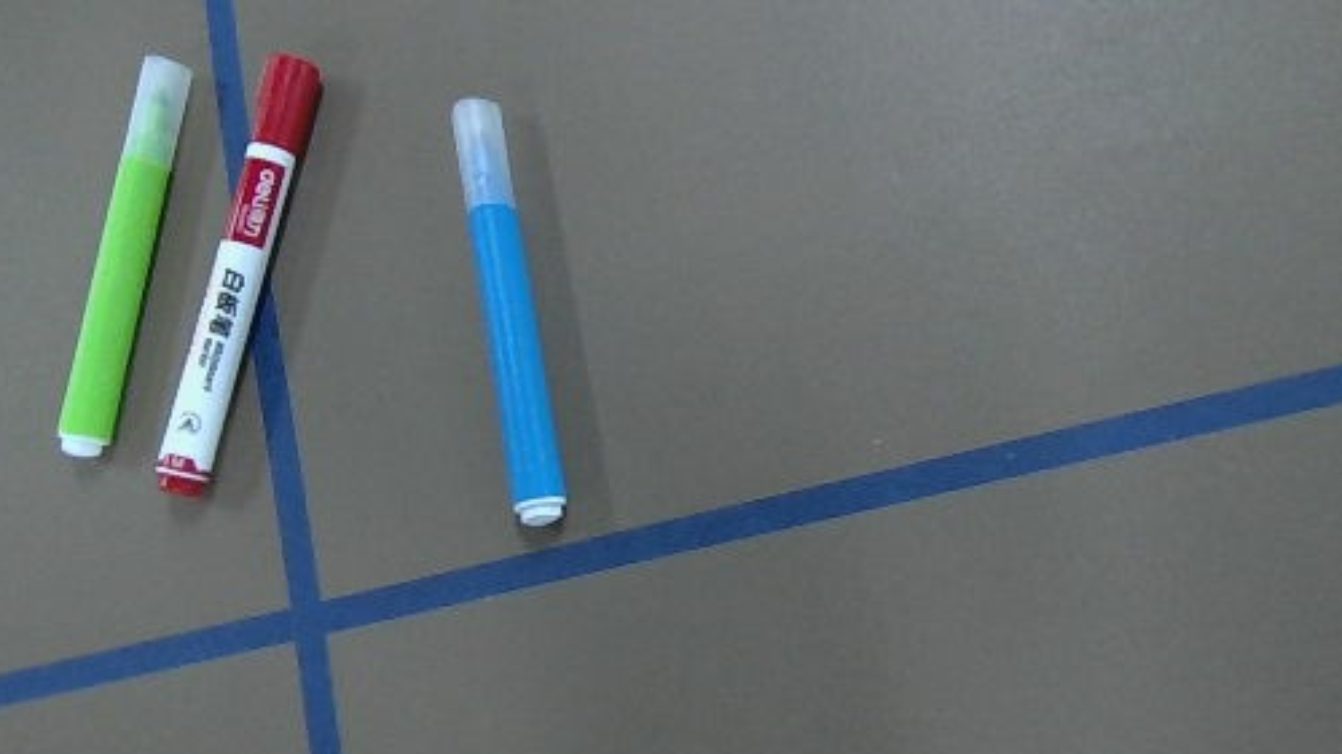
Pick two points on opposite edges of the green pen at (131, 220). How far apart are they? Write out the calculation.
True size ~ 13.4 cm
Edges: (79, 458), (167, 59)
Size in pixels = sqrt((167 - 79)**2 + (458 - 59)**2) = 409 px
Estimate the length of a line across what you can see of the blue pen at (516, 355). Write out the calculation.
True size ~ 13.4 cm
Edges: (476, 101), (543, 525)
Size in pixels = sqrt((543 - 476)**2 + (525 - 101)**2) = 429 px
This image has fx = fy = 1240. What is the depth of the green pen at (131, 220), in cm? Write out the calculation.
Depth = focal length * true size / size in pixels = 1240 * 13.4 / 409 = 40.6 cm
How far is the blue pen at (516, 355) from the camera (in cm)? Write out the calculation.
Depth = focal length * true size / size in pixels = 1240 * 13.4 / 429 = 38.7 cm
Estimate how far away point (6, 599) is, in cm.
39.7
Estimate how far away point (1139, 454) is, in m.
0.337
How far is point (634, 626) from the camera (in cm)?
35.6
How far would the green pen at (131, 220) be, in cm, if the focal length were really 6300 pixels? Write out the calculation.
Depth = focal length * true size / size in pixels = 6300 * 13.4 / 409 = 206.4 cm
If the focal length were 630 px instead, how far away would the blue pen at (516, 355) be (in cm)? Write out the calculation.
Depth = focal length * true size / size in pixels = 630 * 13.4 / 429 = 19.7 cm
